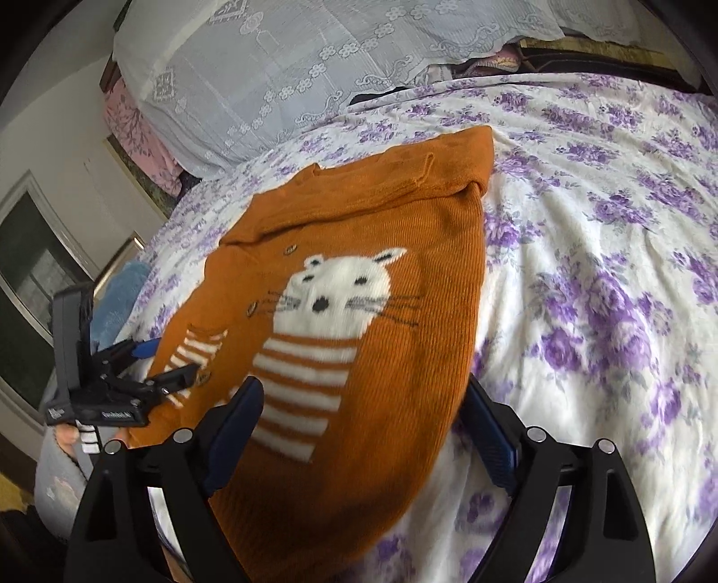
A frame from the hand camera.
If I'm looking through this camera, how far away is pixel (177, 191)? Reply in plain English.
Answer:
Pixel (177, 191) sits about 128.3 cm away.
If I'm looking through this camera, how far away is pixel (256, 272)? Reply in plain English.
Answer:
Pixel (256, 272) sits about 23.1 cm away.
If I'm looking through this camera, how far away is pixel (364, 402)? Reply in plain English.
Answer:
Pixel (364, 402) sits about 10.7 cm away.
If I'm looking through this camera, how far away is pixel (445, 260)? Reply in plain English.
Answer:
Pixel (445, 260) sits about 14.4 cm away.
